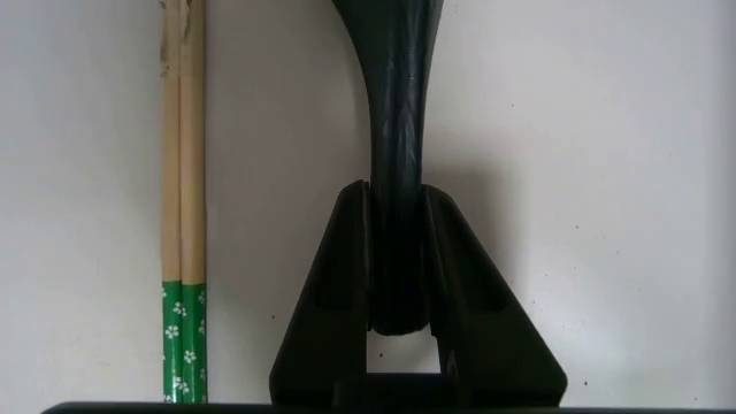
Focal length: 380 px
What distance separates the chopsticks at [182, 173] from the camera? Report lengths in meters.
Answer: About 0.115 m from the camera.
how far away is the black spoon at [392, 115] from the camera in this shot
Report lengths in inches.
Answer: The depth is 4.1 in.
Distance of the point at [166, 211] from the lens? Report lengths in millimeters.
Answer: The camera is 116 mm from the point at [166, 211].
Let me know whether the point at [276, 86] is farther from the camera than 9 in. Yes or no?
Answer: No
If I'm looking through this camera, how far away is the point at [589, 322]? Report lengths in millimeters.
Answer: Approximately 130 mm.
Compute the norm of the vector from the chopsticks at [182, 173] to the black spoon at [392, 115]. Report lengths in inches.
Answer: Close to 2.6 in.
